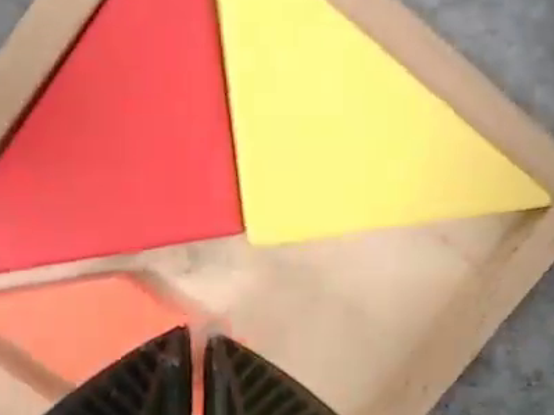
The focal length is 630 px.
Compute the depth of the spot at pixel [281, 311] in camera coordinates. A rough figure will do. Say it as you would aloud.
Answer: fifteen centimetres
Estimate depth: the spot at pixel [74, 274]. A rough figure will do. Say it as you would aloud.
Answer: fourteen centimetres
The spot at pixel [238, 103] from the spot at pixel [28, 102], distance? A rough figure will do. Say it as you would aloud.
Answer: four centimetres
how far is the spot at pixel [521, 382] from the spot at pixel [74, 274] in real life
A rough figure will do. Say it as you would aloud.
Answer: eleven centimetres
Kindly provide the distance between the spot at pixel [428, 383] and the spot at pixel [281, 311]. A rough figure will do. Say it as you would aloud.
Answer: four centimetres
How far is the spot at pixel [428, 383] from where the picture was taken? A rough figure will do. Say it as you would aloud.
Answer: fifteen centimetres
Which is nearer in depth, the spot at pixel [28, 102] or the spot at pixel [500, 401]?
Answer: the spot at pixel [28, 102]
